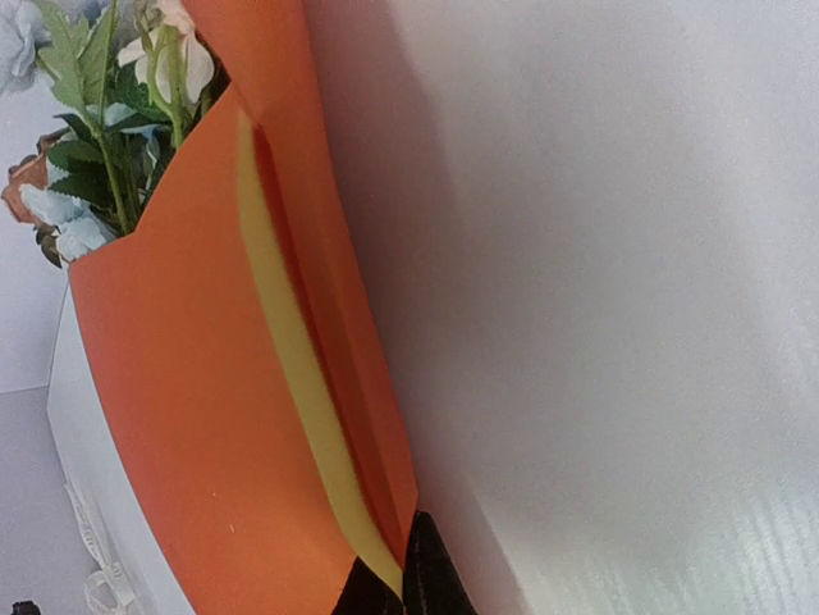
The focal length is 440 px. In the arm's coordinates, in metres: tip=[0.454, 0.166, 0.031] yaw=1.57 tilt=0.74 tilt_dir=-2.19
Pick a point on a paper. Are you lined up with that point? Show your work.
Paper: at (181, 424)
Spot straight below the gripper: (475, 478)
Offset right in the picture ≈ -0.095 m
Offset up in the picture ≈ 0.007 m
Picture right, in the arm's axes = (cos(yaw), sin(yaw)) = (cos(1.57), sin(1.57)) = (0.001, 1.000)
Picture up, in the arm's axes = (-sin(yaw), cos(yaw)) = (-1.000, 0.001)
Move = offset right · picture right + offset up · picture up = -0.095 · (0.001, 1.000) + 0.007 · (-1.000, 0.001) = (-0.007, -0.095) m
Target = tip + move = (0.454, 0.166) + (-0.007, -0.095) = (0.447, 0.071) m
Length of the move = √((-0.007)² + (-0.095)²) = 0.095 m
Lined up (within 0.02 m)? 0.095 ≥ 0.02, so no
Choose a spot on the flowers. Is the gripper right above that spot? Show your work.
Flowers: at (117, 115)
Spot straight below the gripper: (475, 478)
Offset right in the picture ≈ -0.133 m
Offset up in the picture ≈ 0.129 m
Picture right, in the arm's axes = (cos(yaw), sin(yaw)) = (cos(1.57), sin(1.57)) = (0.001, 1.000)
Picture up, in the arm's axes = (-sin(yaw), cos(yaw)) = (-1.000, 0.001)
Move = offset right · picture right + offset up · picture up = -0.133 · (0.001, 1.000) + 0.129 · (-1.000, 0.001) = (-0.129, -0.133) m
Target = tip + move = (0.454, 0.166) + (-0.129, -0.133) = (0.325, 0.033) m
Length of the move = √((-0.129)² + (-0.133)²) = 0.185 m
Lined up (within 0.02 m)? 0.185 ≥ 0.02, so no
